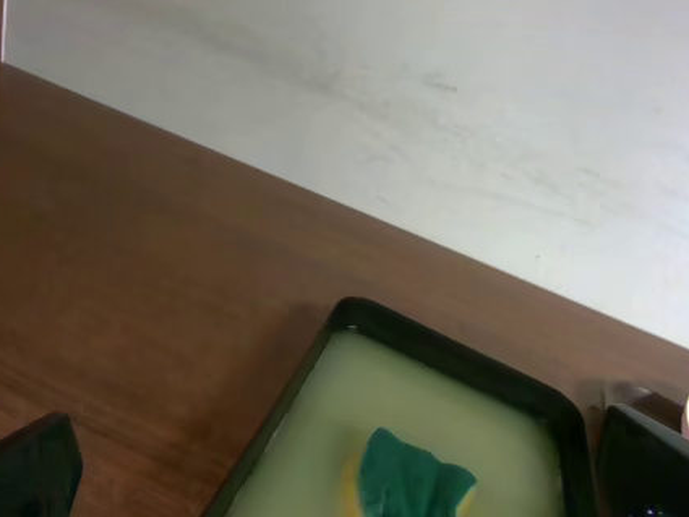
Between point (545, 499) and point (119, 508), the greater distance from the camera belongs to point (545, 499).
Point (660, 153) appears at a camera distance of 0.544 meters.
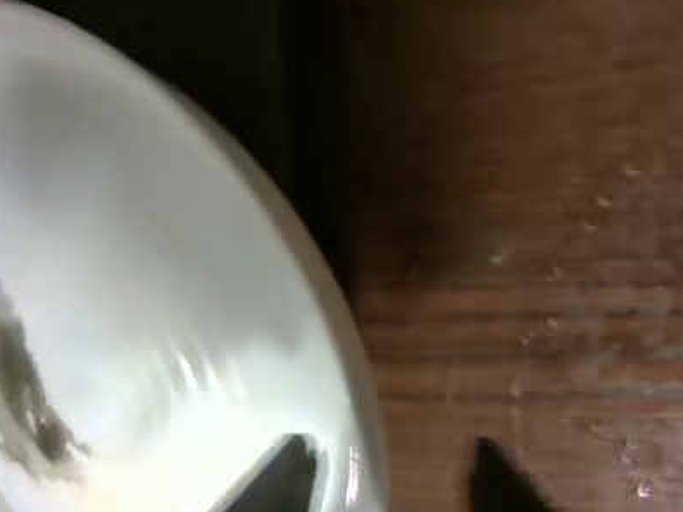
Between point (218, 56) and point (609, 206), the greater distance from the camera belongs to point (218, 56).
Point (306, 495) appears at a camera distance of 0.090 meters.
